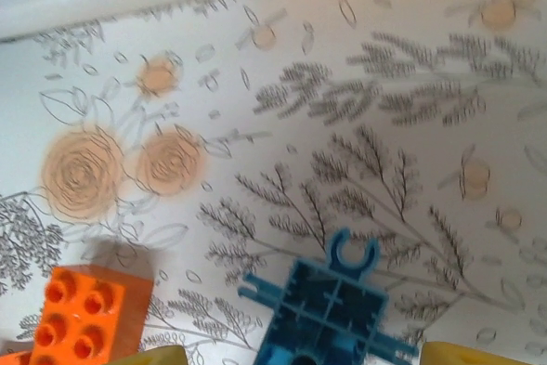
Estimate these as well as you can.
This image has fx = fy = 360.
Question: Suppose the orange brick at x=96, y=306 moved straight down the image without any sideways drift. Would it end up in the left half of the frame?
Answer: yes

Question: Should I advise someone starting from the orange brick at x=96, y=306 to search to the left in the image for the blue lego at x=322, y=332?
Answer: no

